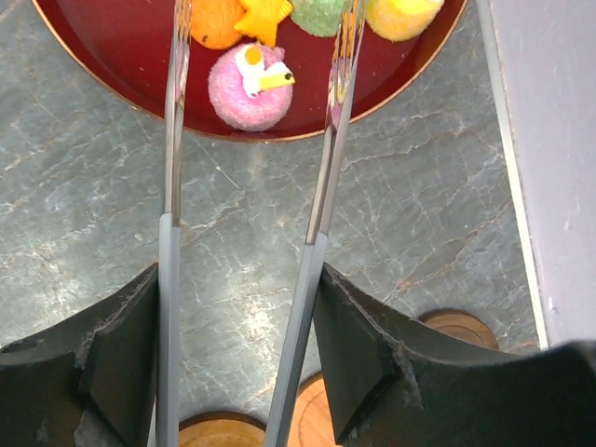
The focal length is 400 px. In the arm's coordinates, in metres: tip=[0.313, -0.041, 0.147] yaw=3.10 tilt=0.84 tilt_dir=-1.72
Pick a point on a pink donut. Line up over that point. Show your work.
Pink donut: pixel (248, 114)
Going straight down, the gripper lands at: (221, 238)
Offset right in the picture ~ 0.016 m
Offset up in the picture ~ 0.081 m
Picture right, in the arm's axes = (cos(yaw), sin(yaw)) = (cos(3.10), sin(3.10)) = (-0.999, 0.042)
Picture up, in the arm's axes = (-sin(yaw), cos(yaw)) = (-0.042, -0.999)
Move = offset right * picture right + offset up * picture up = 0.016 * (-0.999, 0.042) + 0.081 * (-0.042, -0.999) = (-0.019, -0.080) m
Target = tip + move = (0.313, -0.041) + (-0.019, -0.080) = (0.294, -0.121) m
Length of the move = sqrt((-0.019)**2 + (-0.080)**2) = 0.082 m
Lined up before moving (within 0.02 m)? 0.082 >= 0.02, so no
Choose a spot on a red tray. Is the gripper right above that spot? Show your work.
Red tray: pixel (114, 33)
Going straight down, the gripper lands at: (221, 238)
Offset right in the picture ~ -0.071 m
Offset up in the picture ~ 0.137 m
Picture right, in the arm's axes = (cos(yaw), sin(yaw)) = (cos(3.10), sin(3.10)) = (-0.999, 0.042)
Picture up, in the arm's axes = (-sin(yaw), cos(yaw)) = (-0.042, -0.999)
Move = offset right * picture right + offset up * picture up = -0.071 * (-0.999, 0.042) + 0.137 * (-0.042, -0.999) = (0.065, -0.140) m
Target = tip + move = (0.313, -0.041) + (0.065, -0.140) = (0.378, -0.181) m
Length of the move = sqrt(0.065**2 + (-0.140)**2) = 0.154 m
Lined up (within 0.02 m)? 0.154 >= 0.02, so no
